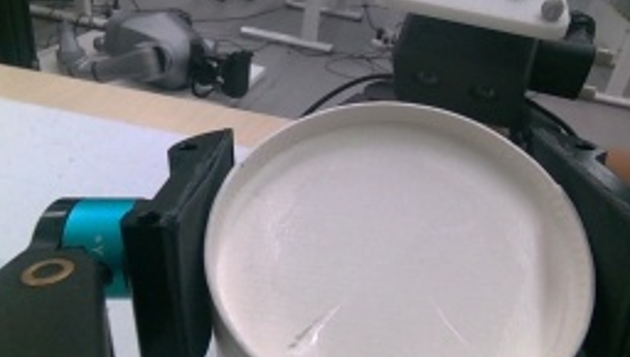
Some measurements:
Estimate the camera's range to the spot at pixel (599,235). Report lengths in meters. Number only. 0.086
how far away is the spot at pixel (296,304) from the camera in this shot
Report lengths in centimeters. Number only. 8.8
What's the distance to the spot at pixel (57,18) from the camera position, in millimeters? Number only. 2546
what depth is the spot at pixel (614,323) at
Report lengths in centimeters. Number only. 8.1
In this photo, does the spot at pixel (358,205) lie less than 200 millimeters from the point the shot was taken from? Yes.
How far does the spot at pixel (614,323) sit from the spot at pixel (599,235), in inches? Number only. 0.5
